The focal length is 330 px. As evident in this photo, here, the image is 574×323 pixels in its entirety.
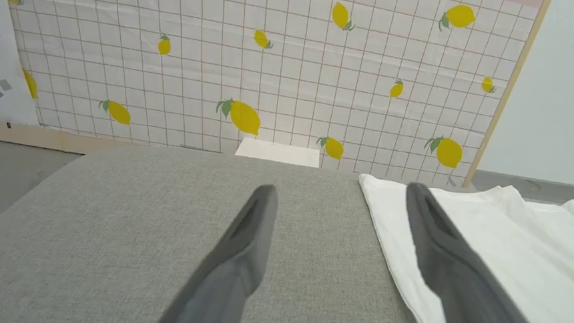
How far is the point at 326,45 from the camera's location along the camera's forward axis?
2.687 ft

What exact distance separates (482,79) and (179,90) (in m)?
0.80

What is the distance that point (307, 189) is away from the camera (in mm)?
380

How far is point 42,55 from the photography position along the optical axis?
2.990ft

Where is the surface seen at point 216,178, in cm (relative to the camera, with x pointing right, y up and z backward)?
(-8.0, -2.0, -38.9)

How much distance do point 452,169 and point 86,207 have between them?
920 mm

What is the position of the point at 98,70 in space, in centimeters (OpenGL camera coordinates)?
(-49.0, 23.8, -91.9)

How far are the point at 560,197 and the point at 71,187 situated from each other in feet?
4.93

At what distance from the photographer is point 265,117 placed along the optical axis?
0.93 m

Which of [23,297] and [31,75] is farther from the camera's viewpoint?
[31,75]

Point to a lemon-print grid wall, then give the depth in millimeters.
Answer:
[275,43], 831 millimeters

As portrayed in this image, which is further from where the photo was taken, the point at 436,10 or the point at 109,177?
the point at 436,10

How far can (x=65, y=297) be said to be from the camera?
23.3 cm

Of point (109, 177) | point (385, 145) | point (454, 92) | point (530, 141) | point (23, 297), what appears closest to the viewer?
point (23, 297)

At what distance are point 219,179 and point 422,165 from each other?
73.7 cm

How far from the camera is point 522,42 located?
757 millimetres

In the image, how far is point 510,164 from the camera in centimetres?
109.1

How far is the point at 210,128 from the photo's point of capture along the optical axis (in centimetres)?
96.9
